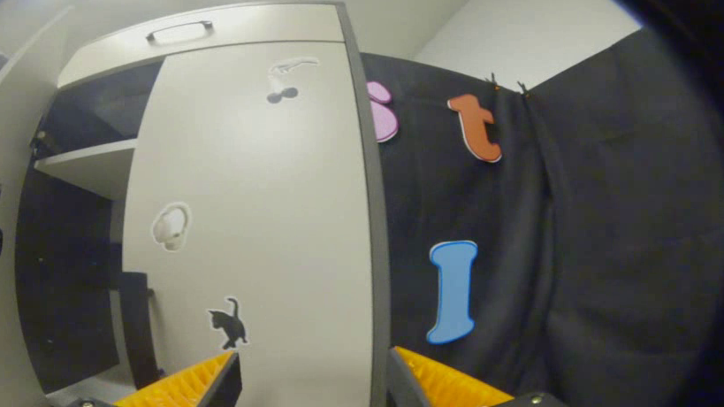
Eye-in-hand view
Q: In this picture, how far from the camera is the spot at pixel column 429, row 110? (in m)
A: 0.774 m, roughly.
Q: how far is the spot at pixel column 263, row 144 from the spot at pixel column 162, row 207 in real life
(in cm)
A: Around 12.4 cm.
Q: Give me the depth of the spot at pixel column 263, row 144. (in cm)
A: About 26.6 cm.
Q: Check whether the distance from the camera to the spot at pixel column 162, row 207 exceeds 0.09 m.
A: yep
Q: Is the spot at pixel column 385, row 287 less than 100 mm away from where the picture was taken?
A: nope
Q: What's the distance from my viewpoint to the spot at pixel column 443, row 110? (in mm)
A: The camera is 789 mm from the spot at pixel column 443, row 110.
